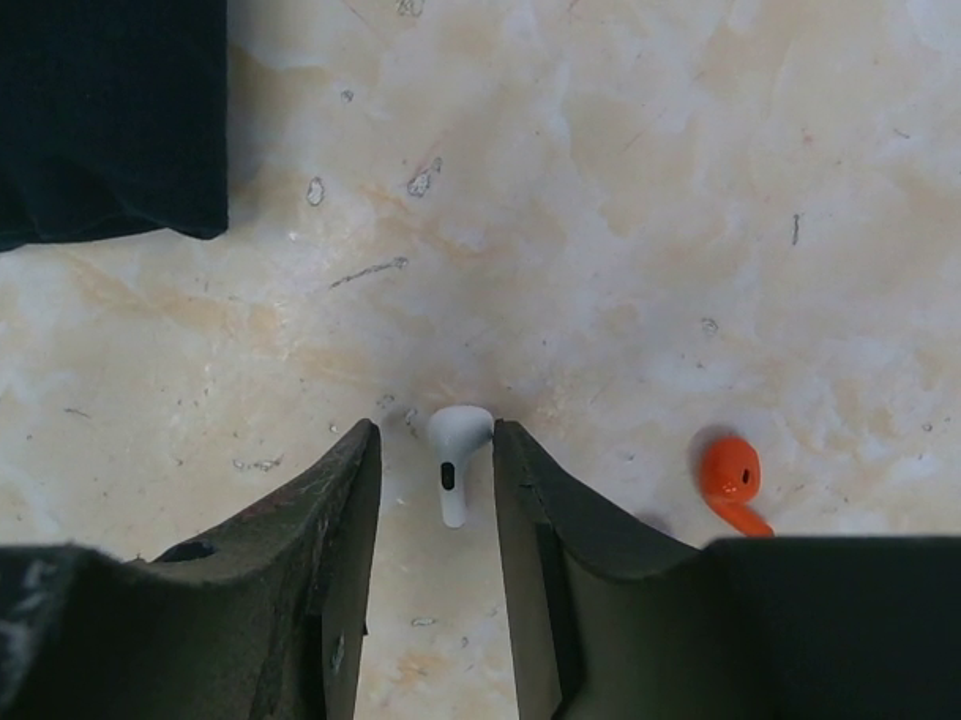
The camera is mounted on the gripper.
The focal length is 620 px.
(1) Tapping the orange earbud located at [731, 466] on its right side as the camera sees it: will that move the orange earbud located at [731, 466] away from the white earbud located at [461, 428]?
(a) no (b) yes
Solution: a
(2) Starting your eye at the orange earbud located at [731, 466] in the image and moving it to the white earbud located at [461, 428], does your gaze move right or left?
(a) right (b) left
Solution: b
